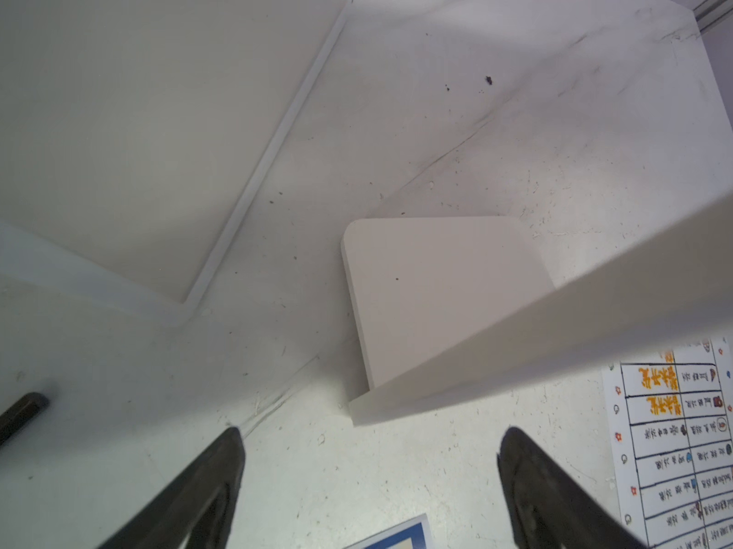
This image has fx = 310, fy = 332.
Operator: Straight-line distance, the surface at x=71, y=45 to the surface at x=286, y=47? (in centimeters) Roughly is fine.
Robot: approx 11 cm
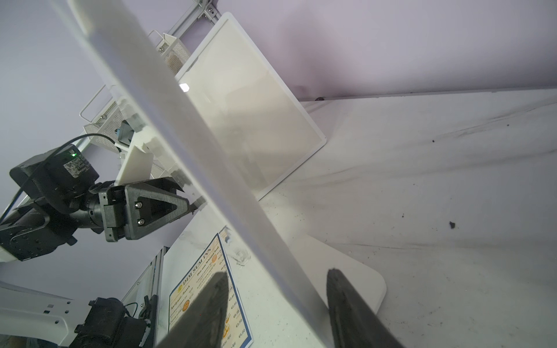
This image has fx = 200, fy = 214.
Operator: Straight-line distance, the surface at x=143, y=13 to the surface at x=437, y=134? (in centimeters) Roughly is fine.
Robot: approx 78 cm
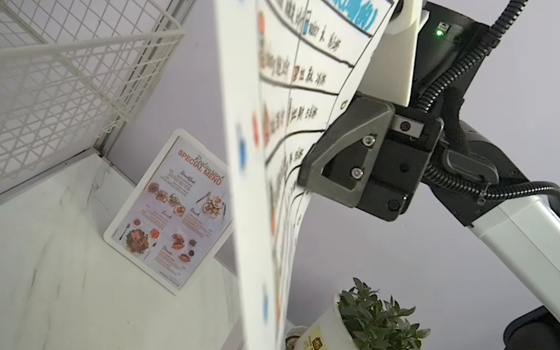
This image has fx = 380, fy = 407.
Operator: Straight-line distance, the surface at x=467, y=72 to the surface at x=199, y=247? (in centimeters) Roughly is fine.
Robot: approx 44 cm
